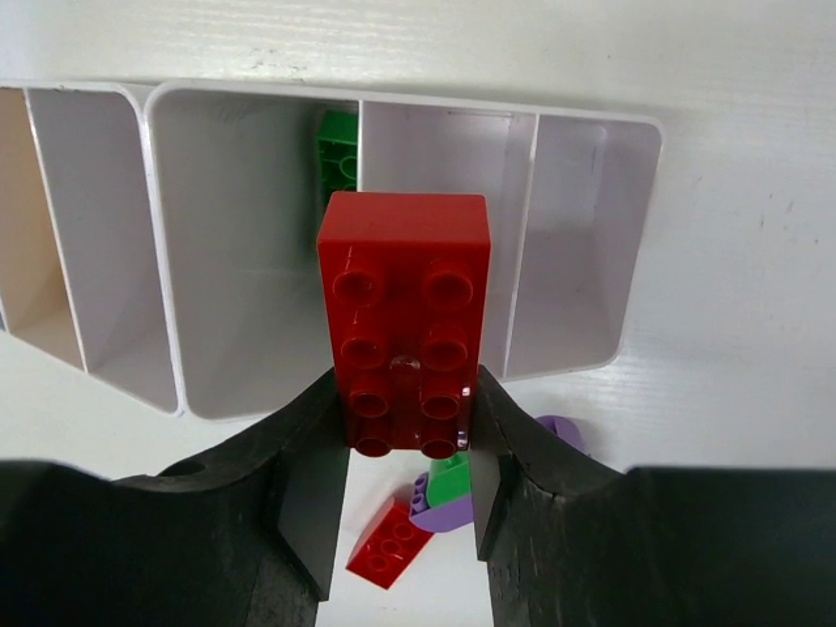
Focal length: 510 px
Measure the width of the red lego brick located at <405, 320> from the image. 3.2cm
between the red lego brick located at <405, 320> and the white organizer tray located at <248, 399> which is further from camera The white organizer tray
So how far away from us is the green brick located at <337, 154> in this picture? 22.4cm
